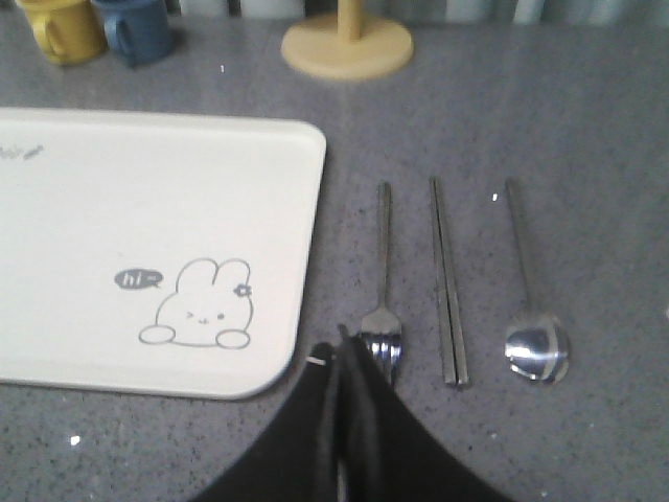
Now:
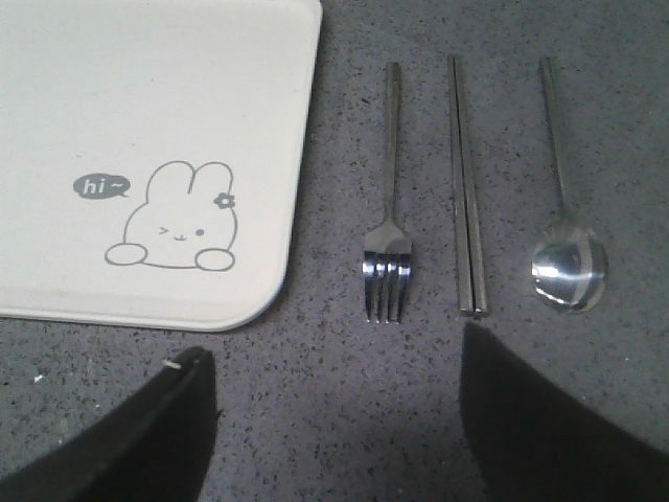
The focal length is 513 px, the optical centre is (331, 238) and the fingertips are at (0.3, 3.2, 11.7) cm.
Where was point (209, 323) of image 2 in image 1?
[227, 392]
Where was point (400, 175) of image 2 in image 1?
[392, 270]
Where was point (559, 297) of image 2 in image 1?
[531, 372]
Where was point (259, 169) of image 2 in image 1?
[273, 265]
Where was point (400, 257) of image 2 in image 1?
[392, 338]
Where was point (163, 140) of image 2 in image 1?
[192, 242]
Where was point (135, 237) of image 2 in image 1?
[165, 321]
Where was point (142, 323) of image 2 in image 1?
[168, 392]
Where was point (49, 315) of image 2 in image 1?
[87, 385]
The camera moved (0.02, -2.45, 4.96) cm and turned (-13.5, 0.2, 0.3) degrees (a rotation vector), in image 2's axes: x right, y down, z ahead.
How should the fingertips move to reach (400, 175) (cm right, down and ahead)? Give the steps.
In image 1: (392, 270)
Lens distortion: small
Corrected for the turn = (392, 270) rotated by (13.5, -0.2, -0.3) degrees = (391, 148)
Shift in y = 148 - 175 = -27 px
Pixels from centre = 148 - 238 = -90 px
Depth = (focal length * move down - pixels from centre * move ahead) / shift = (513 * (-2.45) - (-90) * 4.96) / (-27) = (-1256.85 - (-446.4)) / (-27) = -810.45 / (-27) = 30.0 cm
Right of the camera = (x - centre x) * depth / focal length = (400 - 331) * 30.0 / 513 = 4.0 cm
Down from the camera = (y - centre y) * depth / focal length = (175 - 238) * 30.0 / 513 = -3.7 cm
Offset = (right, down, depth) - fingertips = (4.0, -3.7, 30.0) - (0.3, 3.2, 11.7) = (3.7, -6.9, 18.3) cm
If I closed now, would that point be between the fingertips? no
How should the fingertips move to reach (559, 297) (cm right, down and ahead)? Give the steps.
In image 1: (531, 372)
Lens distortion: small
Corrected for the turn = (531, 372) rotated by (13.5, -0.2, -0.3) degrees = (523, 247)
Shift in y = 247 - 297 = -50 px
Pixels from centre = 247 - 238 = 9 px
Depth = (focal length * move down - pixels from centre * move ahead) / shift = (513 * (-2.45) - 9 * 4.96) / (-50) = (-1256.85 - 44.64) / (-50) = -1301.49 / (-50) = 26.0 cm
Right of the camera = (x - centre x) * depth / focal length = (559 - 331) * 26.0 / 513 = 11.6 cm
Down from the camera = (y - centre y) * depth / focal length = (297 - 238) * 26.0 / 513 = 3.0 cm
Offset = (right, down, depth) - fingertips = (11.6, 3.0, 26.0) - (0.3, 3.2, 11.7) = (11.3, -0.2, 14.3) cm
If I closed now, would that point be between the fingertips? no
